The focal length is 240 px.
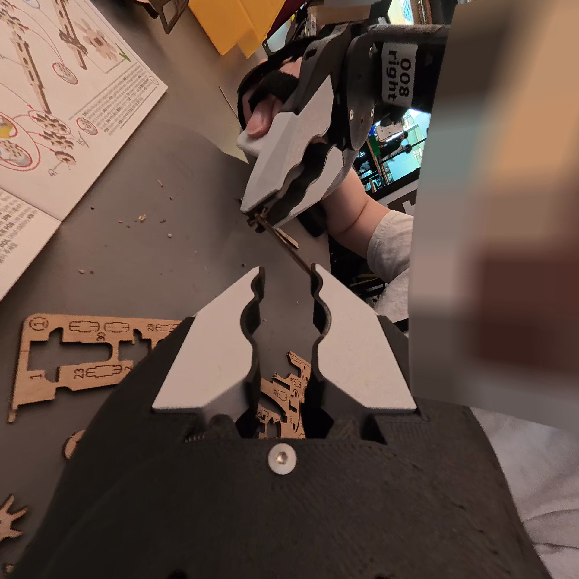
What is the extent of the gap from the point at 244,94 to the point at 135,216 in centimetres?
14.8

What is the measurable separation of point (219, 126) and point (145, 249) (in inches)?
6.98

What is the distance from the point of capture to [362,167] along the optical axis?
4498 mm

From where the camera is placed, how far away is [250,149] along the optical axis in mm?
168

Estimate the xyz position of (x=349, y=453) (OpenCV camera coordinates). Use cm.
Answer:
(1.2, 3.4, 5.1)

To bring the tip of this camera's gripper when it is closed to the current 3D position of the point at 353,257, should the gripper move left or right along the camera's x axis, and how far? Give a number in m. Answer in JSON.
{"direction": "right", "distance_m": 0.169}

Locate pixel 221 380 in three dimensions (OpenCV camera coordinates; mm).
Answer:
(-20, 26, 71)

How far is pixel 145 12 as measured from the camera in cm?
19.8

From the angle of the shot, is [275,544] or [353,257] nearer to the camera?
[275,544]

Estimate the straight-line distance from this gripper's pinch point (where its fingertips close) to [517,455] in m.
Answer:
0.252

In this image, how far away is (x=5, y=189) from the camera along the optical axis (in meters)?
0.092

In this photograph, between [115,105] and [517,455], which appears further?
[517,455]

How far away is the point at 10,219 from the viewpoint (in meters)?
0.083

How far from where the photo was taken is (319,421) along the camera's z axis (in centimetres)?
20.4

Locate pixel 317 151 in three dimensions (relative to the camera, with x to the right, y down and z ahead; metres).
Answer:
(0.022, -0.107, 0.188)

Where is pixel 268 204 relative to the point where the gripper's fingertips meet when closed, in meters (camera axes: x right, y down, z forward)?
(-0.014, -0.046, 0.019)

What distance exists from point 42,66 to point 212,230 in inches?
4.33

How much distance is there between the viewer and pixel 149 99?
16.9 cm

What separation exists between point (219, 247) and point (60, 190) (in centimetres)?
9.3

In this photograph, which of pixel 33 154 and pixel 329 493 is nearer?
pixel 329 493

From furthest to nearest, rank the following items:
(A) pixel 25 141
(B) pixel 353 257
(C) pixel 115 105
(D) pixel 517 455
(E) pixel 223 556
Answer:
(B) pixel 353 257
(D) pixel 517 455
(C) pixel 115 105
(A) pixel 25 141
(E) pixel 223 556

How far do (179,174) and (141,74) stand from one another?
7.4 centimetres

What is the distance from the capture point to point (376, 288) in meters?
0.863

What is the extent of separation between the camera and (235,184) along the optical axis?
233 mm

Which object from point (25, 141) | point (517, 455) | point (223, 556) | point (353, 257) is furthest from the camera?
point (353, 257)

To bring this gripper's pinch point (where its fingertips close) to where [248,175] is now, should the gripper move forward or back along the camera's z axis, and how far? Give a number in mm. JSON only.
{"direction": "forward", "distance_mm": 109}
